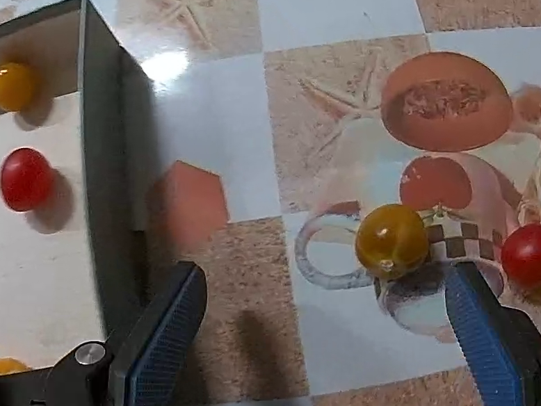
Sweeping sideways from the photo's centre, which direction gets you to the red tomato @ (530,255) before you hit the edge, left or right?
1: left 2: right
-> 2
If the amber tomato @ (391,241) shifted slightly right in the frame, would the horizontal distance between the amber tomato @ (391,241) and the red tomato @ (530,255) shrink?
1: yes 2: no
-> 1
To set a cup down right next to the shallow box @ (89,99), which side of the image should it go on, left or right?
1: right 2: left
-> 2
